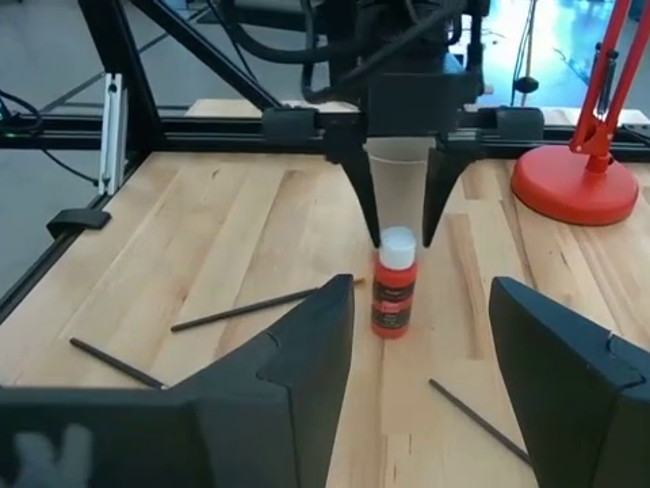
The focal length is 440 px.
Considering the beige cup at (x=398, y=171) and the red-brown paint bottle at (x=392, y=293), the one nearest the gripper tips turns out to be the red-brown paint bottle.
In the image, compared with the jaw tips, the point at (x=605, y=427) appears lower.
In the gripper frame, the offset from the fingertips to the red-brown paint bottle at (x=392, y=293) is 8 mm to the left, 96 mm down and 206 mm forward.
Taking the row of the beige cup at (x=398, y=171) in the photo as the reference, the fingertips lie below it.
